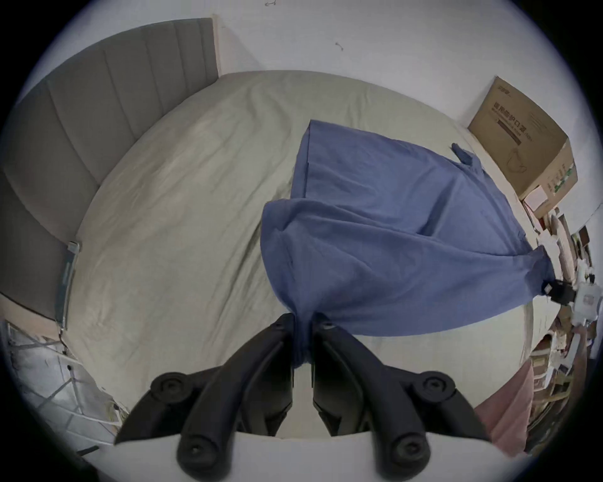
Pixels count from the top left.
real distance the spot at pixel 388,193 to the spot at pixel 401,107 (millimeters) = 541
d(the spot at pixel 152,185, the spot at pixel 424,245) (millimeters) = 405
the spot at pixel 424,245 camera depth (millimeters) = 185
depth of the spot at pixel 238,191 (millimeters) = 212
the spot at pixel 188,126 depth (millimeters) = 298
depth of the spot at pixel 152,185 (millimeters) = 215
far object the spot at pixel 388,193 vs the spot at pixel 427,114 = spot at pixel 427,114
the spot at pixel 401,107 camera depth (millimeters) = 463
